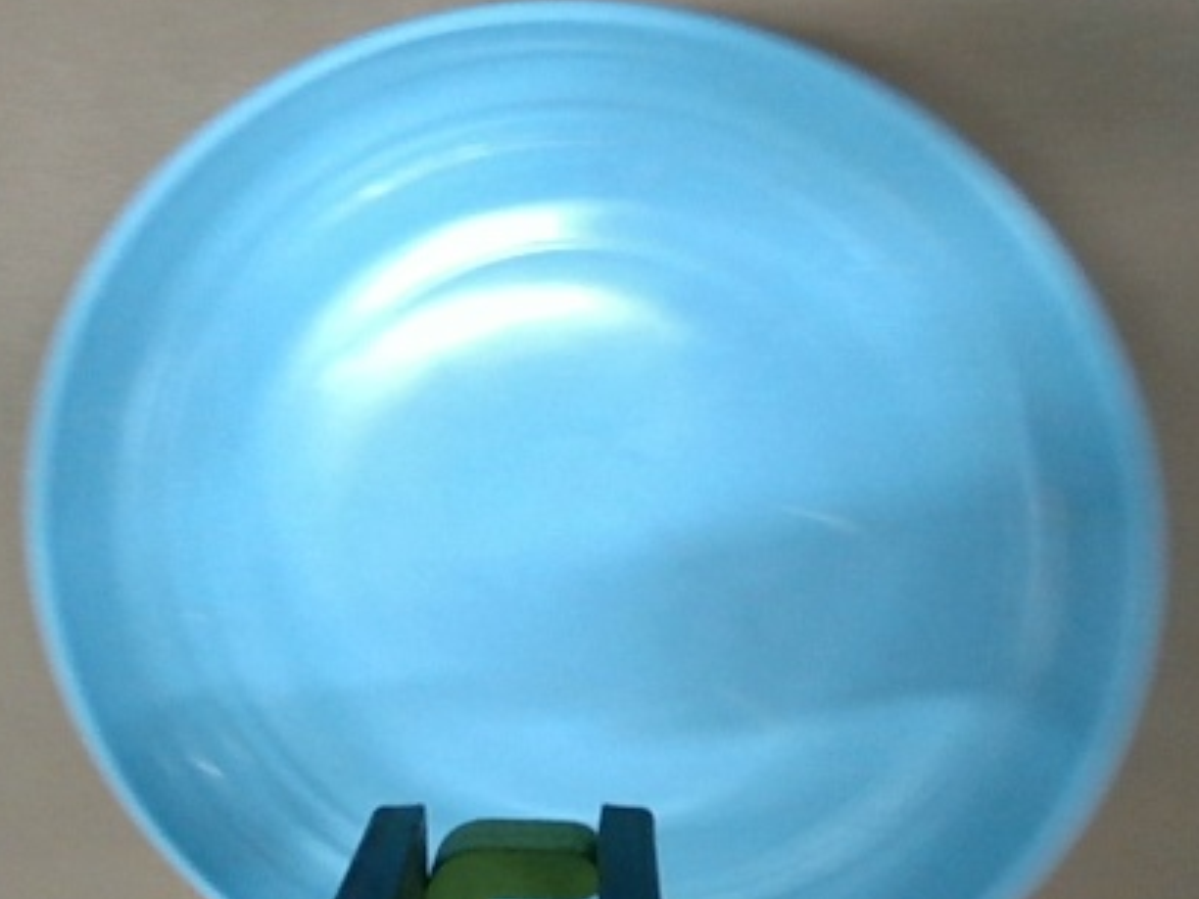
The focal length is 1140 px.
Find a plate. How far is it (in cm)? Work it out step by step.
Position in the image: (574, 412)
Endpoints: (39, 411), (1161, 552)
Size in pixels = sqrt((1161 - 39)^2 + (552 - 411)^2) = 1131 px
True size ≈ 19.4 cm
Depth = focal length * true size / size in pixels = 1140 * 19.4 / 1131 = 19.6 cm
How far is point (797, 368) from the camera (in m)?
0.207
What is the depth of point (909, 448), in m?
0.208
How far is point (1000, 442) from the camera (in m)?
0.202
